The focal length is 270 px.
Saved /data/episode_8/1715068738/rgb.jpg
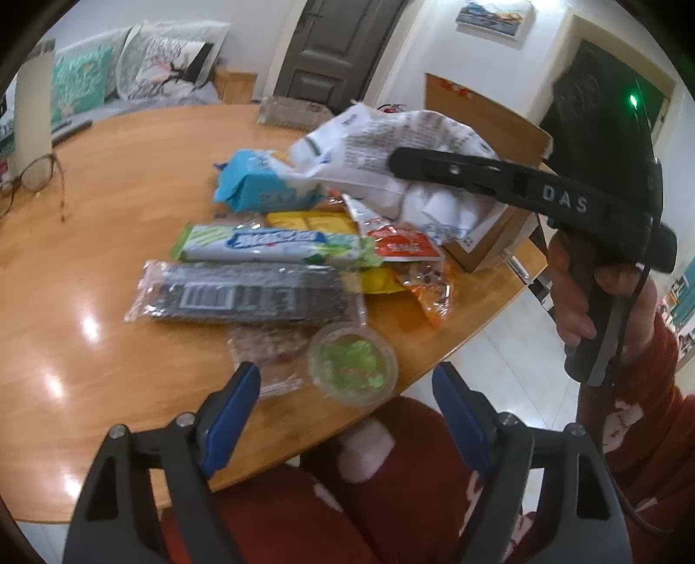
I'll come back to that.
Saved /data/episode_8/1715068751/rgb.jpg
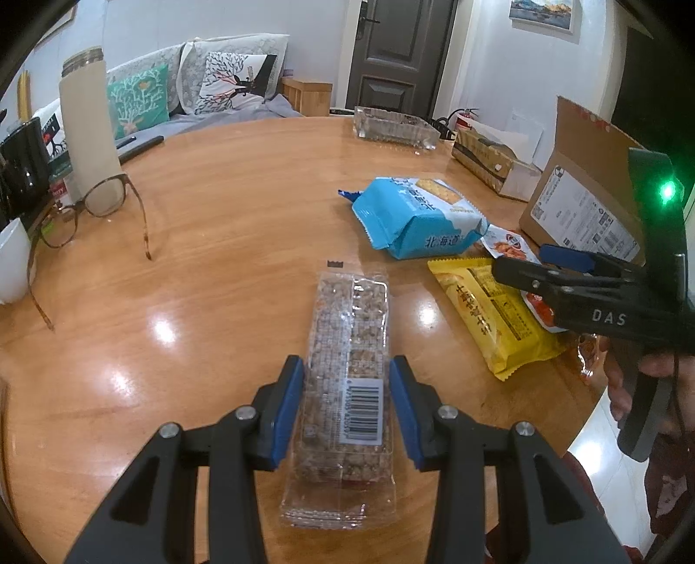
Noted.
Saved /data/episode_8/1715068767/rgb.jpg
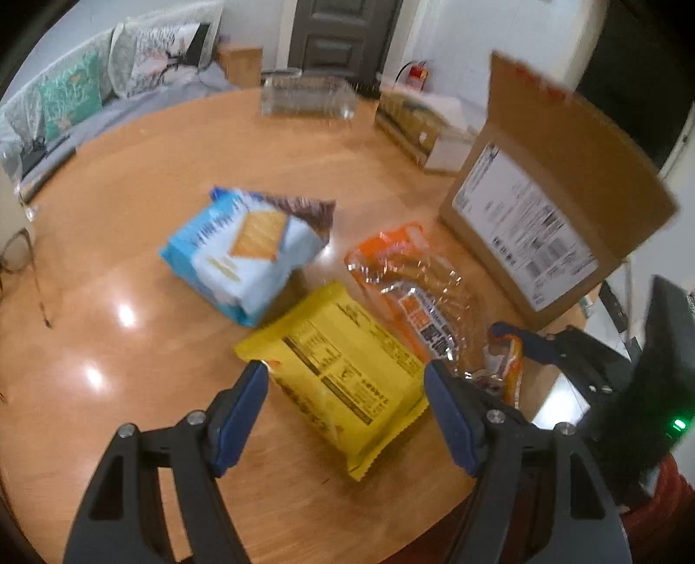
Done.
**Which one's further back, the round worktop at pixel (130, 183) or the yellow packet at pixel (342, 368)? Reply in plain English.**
The round worktop is further away.

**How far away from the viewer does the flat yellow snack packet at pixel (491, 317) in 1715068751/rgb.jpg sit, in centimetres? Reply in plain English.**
About 14.6cm.

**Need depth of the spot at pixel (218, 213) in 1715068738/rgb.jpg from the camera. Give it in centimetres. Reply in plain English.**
I'd say 20.4cm.

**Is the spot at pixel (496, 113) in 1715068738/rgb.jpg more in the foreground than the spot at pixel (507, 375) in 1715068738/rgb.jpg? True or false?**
True.

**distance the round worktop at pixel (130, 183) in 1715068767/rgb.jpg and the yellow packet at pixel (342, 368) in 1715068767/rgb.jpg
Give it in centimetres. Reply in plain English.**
Looks like 30.7cm.

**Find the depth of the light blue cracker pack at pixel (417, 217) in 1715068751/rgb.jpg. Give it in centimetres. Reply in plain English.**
I'd say 16.9cm.

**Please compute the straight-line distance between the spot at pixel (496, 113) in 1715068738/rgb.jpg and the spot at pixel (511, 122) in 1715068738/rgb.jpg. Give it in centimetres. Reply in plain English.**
My estimate is 1.7cm.

